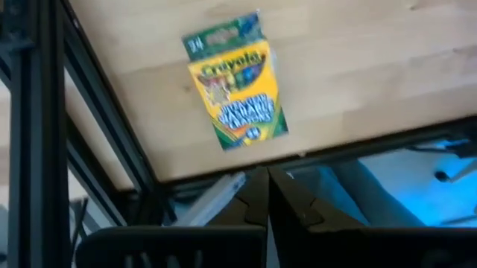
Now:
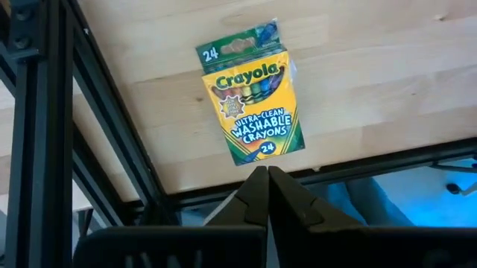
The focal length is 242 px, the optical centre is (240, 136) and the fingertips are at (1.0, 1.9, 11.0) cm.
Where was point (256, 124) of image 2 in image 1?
[241, 111]
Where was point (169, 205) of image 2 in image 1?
[162, 191]
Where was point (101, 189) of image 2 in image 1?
[96, 177]
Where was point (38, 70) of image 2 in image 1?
[31, 62]
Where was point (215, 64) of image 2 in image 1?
[201, 54]
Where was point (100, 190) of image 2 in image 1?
[95, 179]
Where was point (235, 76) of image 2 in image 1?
[219, 65]
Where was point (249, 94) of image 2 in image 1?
[233, 82]
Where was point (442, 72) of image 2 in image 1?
[416, 58]
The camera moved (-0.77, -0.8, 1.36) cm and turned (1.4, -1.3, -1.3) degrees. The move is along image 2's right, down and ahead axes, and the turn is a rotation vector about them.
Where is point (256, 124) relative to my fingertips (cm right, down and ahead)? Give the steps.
In image 1: (241, 111)
Lens distortion: small
With the camera's turn undone = (241, 111) rotated by (-1.4, 1.3, 1.3) degrees = (247, 117)
Disparity in x = 247 − 256 = -9 px, too small to triangulate
Estimated depth ≈ 21.5 cm
Right of the camera = (x − centre x) × depth / focal length = (256 − 240) × 21.5 / 242 = 1.4 cm
Down from the camera = (y − centre y) × depth / focal length = (124 − 136) × 21.5 / 242 = -1.1 cm
Offset = (right, down, depth) − fingertips = (1.4, -1.1, 21.5) − (1.0, 1.9, 11.0) = (0.4, -3.0, 10.5) cm
If I closed now, would that point be between the fingertips? no
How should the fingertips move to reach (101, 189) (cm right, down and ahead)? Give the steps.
In image 1: (96, 177)
Lens distortion: small
With the camera's turn undone = (96, 177) rotated by (-1.4, 1.3, 1.3) degrees = (102, 179)
Disparity in y = 179 − 189 = -10 px
Pixels from centre = 179 − 136 = 43 px
Depth = (focal length × move down − pixels from centre × move ahead) / disparity = (242 × (-0.8) − 43 × 1.36) / (-10) = (-193.6 − 58.48) / (-10) = -252.08 / (-10) = 25.2 cm
Right of the camera = (x − centre x) × depth / focal length = (101 − 240) × 25.2 / 242 = -14.5 cm
Down from the camera = (y − centre y) × depth / focal length = (189 − 136) × 25.2 / 242 = 5.5 cm
Offset = (right, down, depth) − fingertips = (-14.5, 5.5, 25.2) − (1.0, 1.9, 11.0) = (-15.5, 3.6, 14.2) cm
If I closed now, would that point be between the fingertips? no
